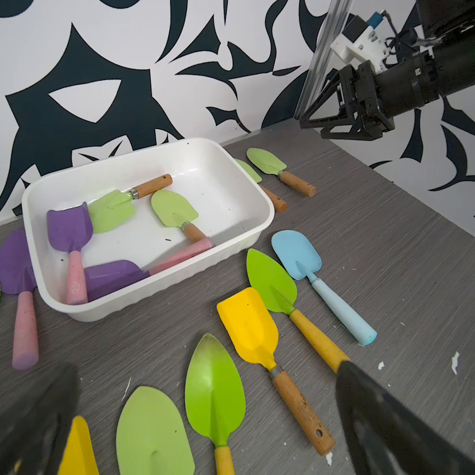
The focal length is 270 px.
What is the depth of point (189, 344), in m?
0.36
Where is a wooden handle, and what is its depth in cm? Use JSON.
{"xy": [308, 419], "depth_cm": 29.3}
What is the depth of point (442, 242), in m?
0.52
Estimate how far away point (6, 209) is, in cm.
48.4
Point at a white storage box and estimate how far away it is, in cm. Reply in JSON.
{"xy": [231, 203], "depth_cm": 51.2}
